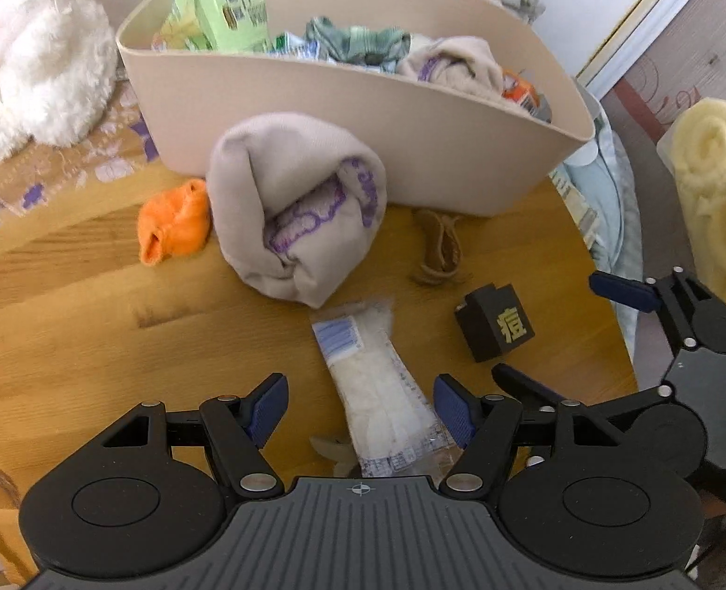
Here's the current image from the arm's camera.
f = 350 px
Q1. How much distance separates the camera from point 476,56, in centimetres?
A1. Somewhere near 19.3 cm.

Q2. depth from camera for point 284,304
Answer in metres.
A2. Roughly 0.213 m.

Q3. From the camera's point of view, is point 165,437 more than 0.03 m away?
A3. yes

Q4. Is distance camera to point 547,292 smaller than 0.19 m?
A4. no

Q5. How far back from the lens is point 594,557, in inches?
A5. It's roughly 1.3 in from the lens.

